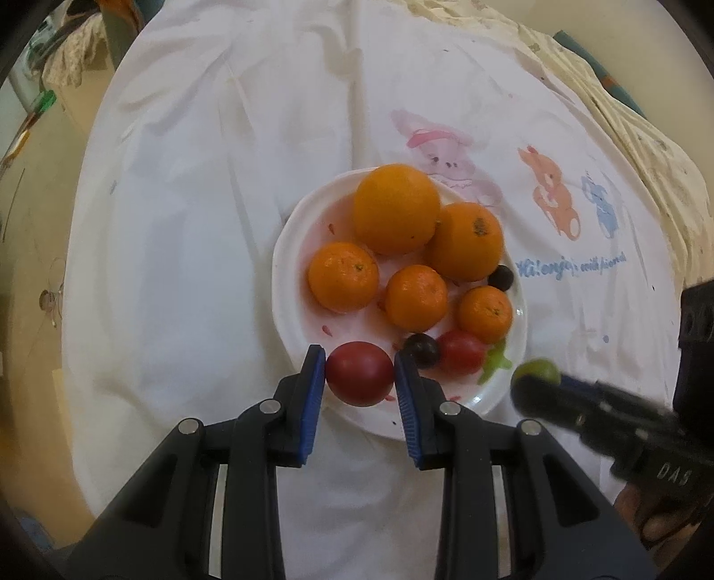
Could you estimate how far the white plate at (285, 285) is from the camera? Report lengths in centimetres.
15.4
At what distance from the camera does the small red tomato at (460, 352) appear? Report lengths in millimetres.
169
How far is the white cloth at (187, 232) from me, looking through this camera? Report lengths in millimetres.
148
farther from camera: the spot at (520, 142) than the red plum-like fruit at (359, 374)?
Yes.
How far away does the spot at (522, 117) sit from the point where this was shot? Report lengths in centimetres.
31.3
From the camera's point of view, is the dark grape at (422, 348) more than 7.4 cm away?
Yes.
